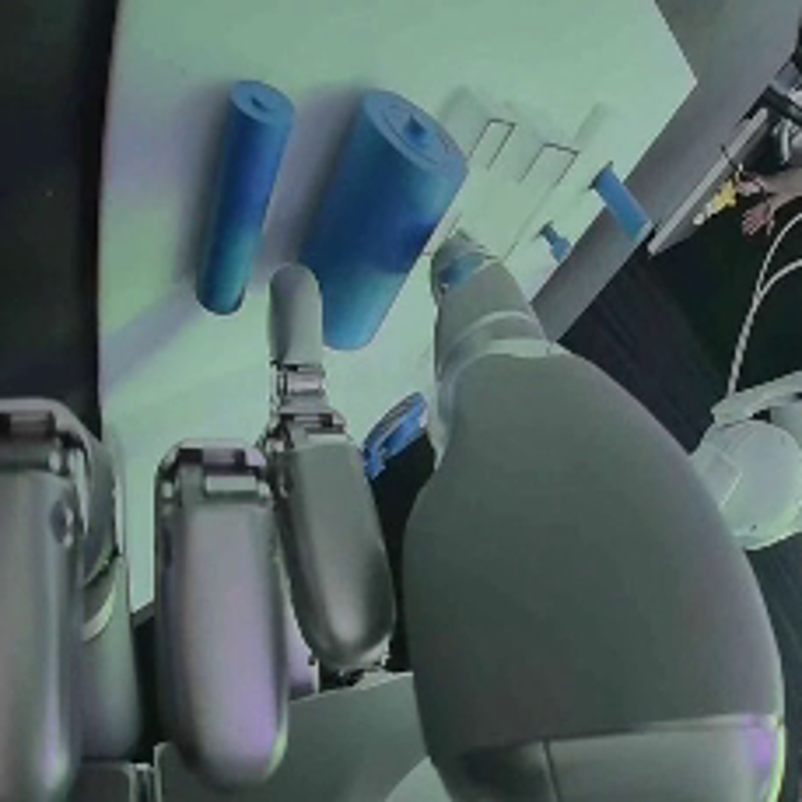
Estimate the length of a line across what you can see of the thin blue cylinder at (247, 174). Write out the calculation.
True size ≈ 4.9 cm
Endpoints: (220, 314), (266, 84)
Size in pixels = √((266 − 220)² + (314 − 84)²) = 235 px
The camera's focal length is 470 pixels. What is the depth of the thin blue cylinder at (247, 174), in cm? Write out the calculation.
Distance = focal length × true size ÷ size in pixels = 470 × 4.9 ÷ 235 = 9.8 cm
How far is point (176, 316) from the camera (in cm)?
12.9
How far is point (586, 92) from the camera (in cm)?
19.1
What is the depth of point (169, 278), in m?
0.116
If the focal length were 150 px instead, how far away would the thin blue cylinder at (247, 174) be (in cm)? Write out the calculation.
Distance = focal length × true size ÷ size in pixels = 150 × 4.9 ÷ 235 = 3.1 cm
